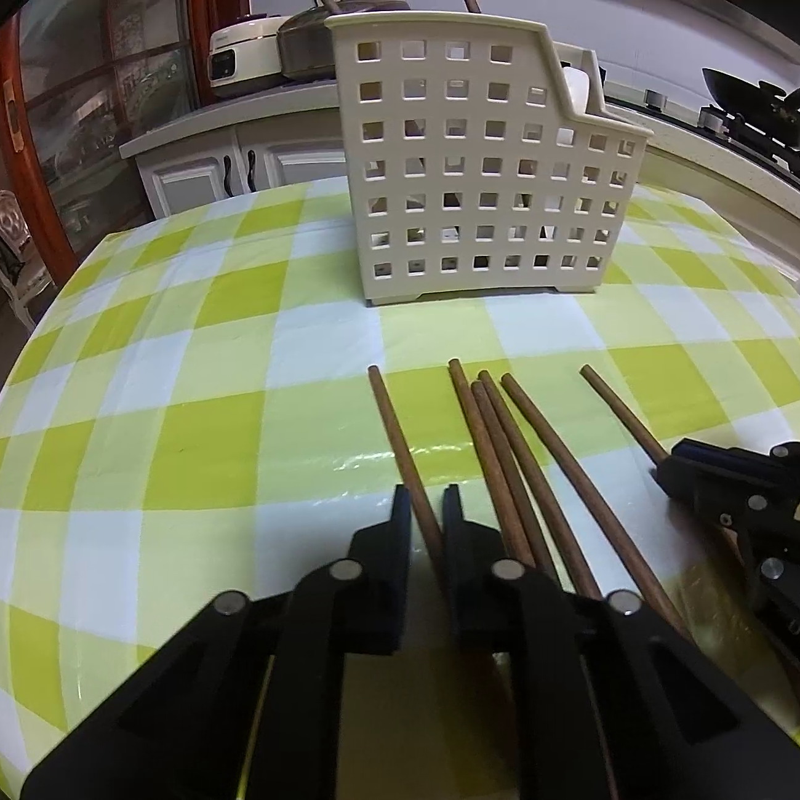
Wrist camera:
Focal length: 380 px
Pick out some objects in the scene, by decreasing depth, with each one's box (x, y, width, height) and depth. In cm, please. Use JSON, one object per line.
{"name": "white kitchen cabinet", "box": [136, 129, 113, 89], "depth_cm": 58.0}
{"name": "white kitchen cabinet", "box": [236, 110, 110, 80], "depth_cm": 51.9}
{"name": "white plastic basket", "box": [327, 11, 325, 293], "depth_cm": 13.9}

